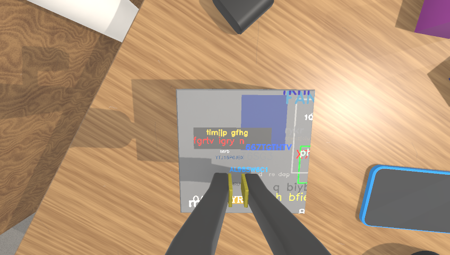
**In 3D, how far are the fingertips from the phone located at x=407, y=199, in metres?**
Approximately 0.23 m.

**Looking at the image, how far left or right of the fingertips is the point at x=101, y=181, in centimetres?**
Left by 15 cm.

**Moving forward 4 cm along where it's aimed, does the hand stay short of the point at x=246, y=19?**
Yes.

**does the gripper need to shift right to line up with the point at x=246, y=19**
Yes.

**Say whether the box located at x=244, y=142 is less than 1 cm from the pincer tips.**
No.

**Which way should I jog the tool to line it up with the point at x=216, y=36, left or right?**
Left.

